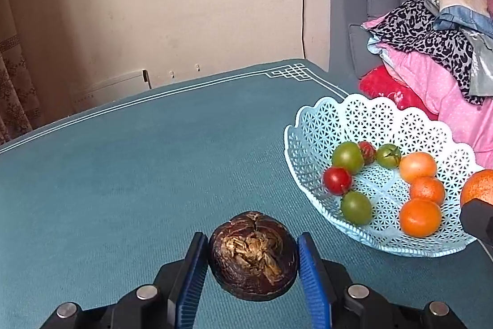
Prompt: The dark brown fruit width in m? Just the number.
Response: 0.037

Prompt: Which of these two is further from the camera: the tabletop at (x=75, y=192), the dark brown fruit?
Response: tabletop

